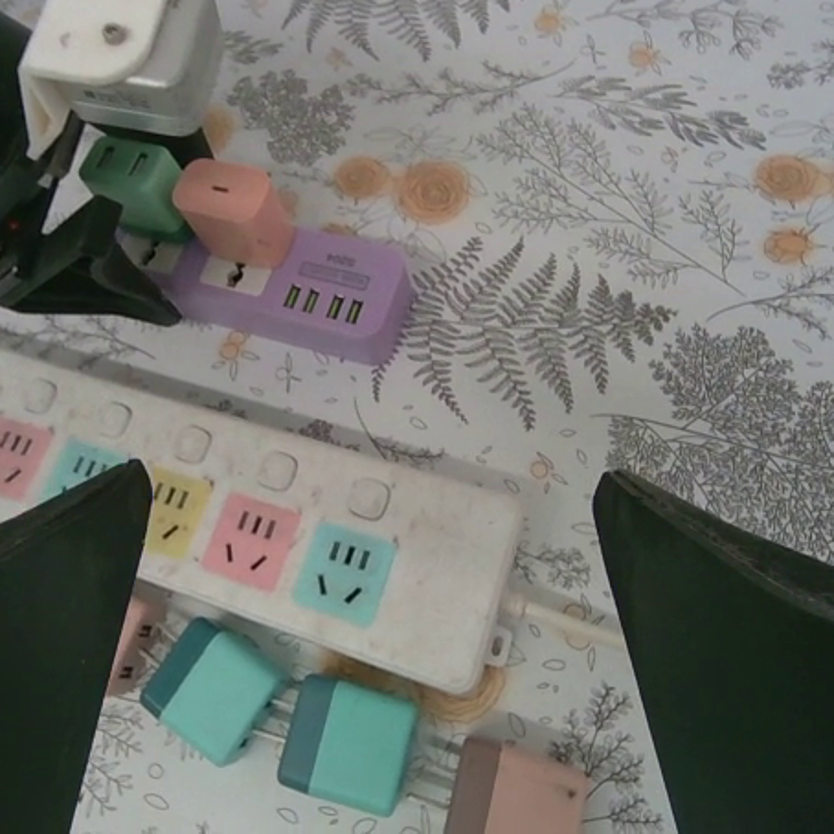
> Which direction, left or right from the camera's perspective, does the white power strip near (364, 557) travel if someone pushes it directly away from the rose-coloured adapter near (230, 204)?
Right.
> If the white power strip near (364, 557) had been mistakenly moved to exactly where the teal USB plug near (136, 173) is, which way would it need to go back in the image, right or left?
Right.
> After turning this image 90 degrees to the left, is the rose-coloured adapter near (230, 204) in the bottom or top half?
Bottom.
